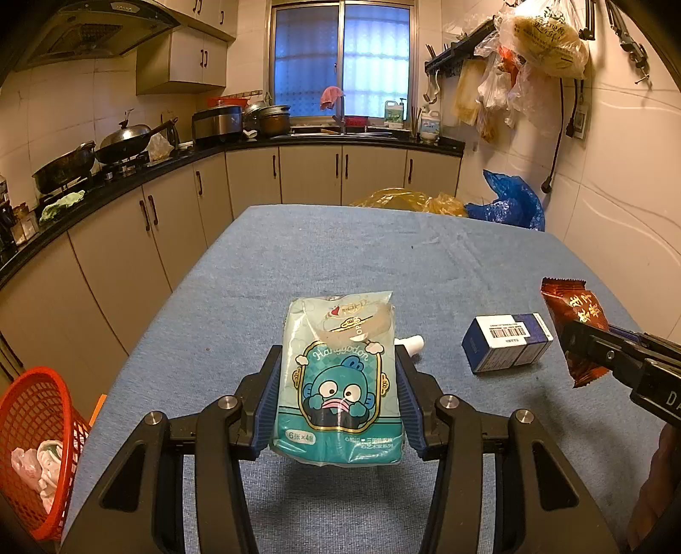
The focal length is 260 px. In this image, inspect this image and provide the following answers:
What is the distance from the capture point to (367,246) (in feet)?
1.180

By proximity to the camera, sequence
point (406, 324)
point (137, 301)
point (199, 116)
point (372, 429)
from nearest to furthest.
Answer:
point (372, 429) → point (406, 324) → point (137, 301) → point (199, 116)

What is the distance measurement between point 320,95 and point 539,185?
5.855ft

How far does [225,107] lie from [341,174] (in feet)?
2.766

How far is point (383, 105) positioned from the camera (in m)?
1.730

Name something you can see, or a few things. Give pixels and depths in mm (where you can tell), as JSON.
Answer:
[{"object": "teal tissue pack", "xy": [340, 383], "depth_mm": 99}, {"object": "red basket", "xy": [36, 447]}, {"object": "small blue-and-white box", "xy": [508, 347], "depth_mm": 168}, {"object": "table", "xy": [340, 255], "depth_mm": 335}]

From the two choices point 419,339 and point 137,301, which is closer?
point 419,339

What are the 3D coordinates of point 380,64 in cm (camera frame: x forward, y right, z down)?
(152.9, 33.1, -173.4)

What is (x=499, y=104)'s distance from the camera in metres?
0.682

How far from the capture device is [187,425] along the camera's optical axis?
66 mm

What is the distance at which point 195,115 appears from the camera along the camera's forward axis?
1191mm

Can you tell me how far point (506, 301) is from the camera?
26.6 centimetres

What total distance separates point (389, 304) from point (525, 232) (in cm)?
52.8

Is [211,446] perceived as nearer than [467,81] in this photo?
Yes

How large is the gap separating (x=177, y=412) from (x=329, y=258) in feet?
0.807

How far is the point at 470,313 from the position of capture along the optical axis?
0.815 ft

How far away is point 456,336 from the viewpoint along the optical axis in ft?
0.730

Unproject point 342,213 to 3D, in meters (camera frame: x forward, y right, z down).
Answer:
(0.457, 0.007, -0.124)
